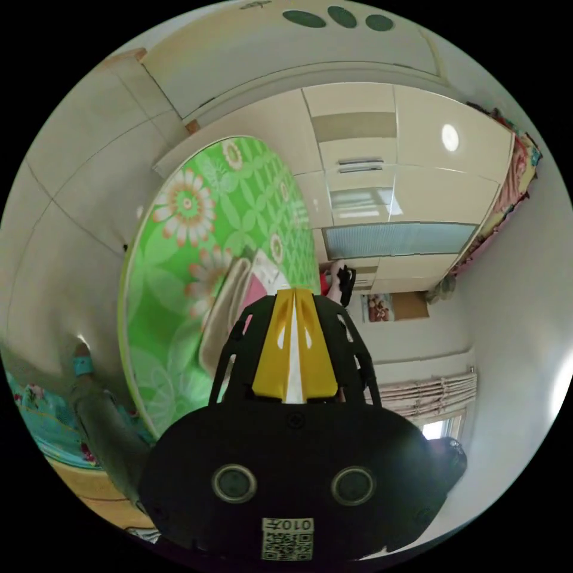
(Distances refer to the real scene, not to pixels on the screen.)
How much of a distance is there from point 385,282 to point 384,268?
0.389m

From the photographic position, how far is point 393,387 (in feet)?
6.297

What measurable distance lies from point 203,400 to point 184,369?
2.33 inches

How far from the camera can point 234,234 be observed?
11.08 inches

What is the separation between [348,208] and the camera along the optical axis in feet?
3.654

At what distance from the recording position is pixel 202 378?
0.192m

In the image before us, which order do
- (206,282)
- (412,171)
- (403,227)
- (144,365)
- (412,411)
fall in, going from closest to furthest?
(144,365) → (206,282) → (412,171) → (403,227) → (412,411)

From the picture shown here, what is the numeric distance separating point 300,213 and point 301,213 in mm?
16

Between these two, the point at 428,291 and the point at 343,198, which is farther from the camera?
the point at 428,291

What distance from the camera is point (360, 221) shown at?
3.999ft

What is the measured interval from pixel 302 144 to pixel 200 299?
985 mm

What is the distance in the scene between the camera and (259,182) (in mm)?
373

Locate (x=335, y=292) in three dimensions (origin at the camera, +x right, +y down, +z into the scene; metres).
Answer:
(0.470, 0.006, 1.629)

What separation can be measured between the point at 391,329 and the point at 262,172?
292.0 centimetres

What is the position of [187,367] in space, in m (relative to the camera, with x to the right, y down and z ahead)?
(-0.123, 0.093, 0.172)

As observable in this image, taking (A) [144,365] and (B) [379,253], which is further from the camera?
(B) [379,253]

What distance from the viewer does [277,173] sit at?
499 mm

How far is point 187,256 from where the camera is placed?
0.186 metres

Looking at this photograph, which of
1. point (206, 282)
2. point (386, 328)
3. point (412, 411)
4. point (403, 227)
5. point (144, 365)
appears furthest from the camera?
point (386, 328)

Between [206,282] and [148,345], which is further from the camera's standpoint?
[206,282]

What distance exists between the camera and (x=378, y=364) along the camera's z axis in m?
2.305

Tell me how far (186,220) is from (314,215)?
1.196 metres

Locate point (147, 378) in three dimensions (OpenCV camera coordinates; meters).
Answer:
(-0.143, 0.088, 0.121)
